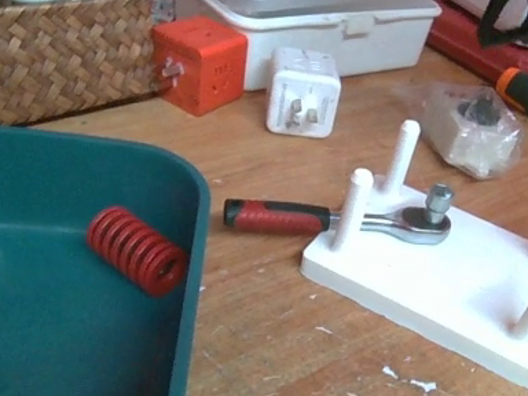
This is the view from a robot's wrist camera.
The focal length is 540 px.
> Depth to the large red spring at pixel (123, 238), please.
The depth is 29.1 cm.
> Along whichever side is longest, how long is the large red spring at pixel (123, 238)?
About 5.8 cm, I think.
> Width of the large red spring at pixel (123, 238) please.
2.9 cm or so.
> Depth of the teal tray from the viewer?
Approximately 26.9 cm.
